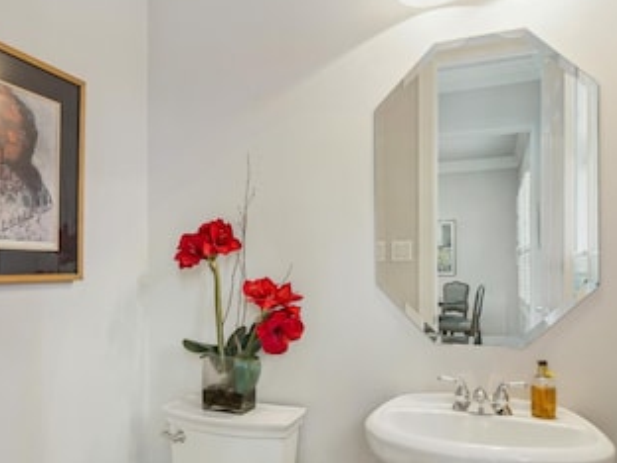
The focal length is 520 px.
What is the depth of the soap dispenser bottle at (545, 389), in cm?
137.5
